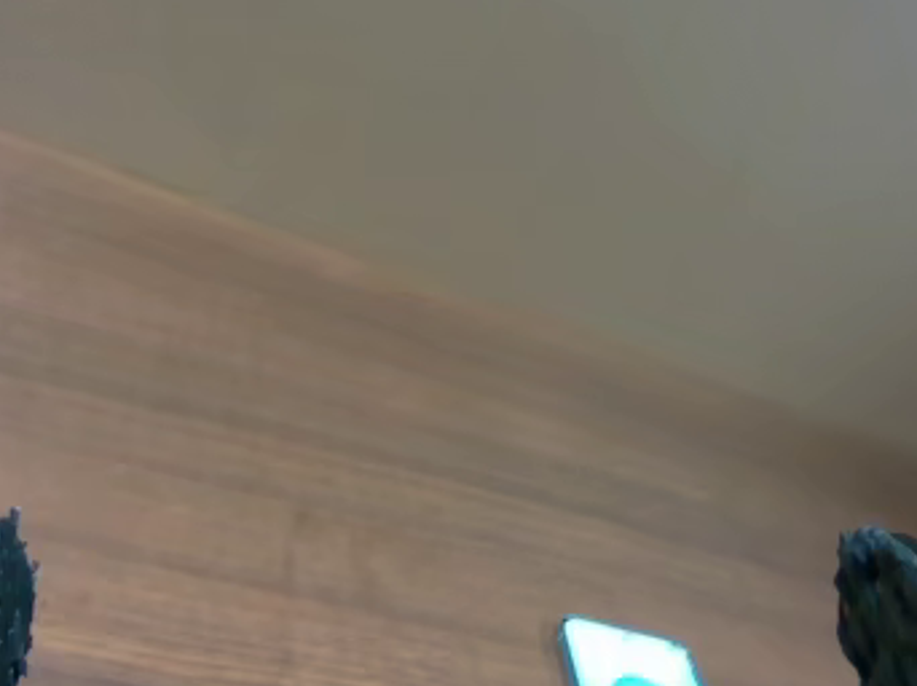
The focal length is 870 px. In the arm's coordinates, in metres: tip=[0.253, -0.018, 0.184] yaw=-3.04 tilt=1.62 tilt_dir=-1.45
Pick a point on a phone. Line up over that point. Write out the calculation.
Phone: pixel (644, 671)
Spot straight below the gripper: below the picture
Offset right in the picture ≈ 0.190 m
Offset up in the picture ≈ 0.214 m
Picture right, in the arm's axes = (cos(yaw), sin(yaw)) = (cos(-3.04), sin(-3.04)) = (-0.995, -0.101)
Picture up, in the arm's axes = (-sin(yaw), cos(yaw)) = (0.101, -0.995)
Move = offset right * picture right + offset up * picture up = 0.190 * (-0.995, -0.101) + 0.214 * (0.101, -0.995) = (-0.167, -0.232) m
Target = tip + move = (0.253, -0.018) + (-0.167, -0.232) = (0.086, -0.250) m
Distance to move = sqrt((-0.167)^2 + (-0.232)^2) = 0.286 m
Already lined up (within 0.02 m)? 0.286 >= 0.02, so no
